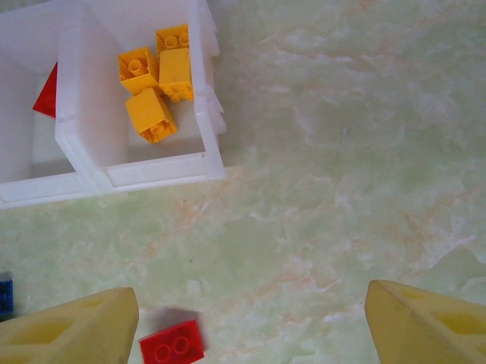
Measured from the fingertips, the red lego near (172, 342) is 7.7 inches away.
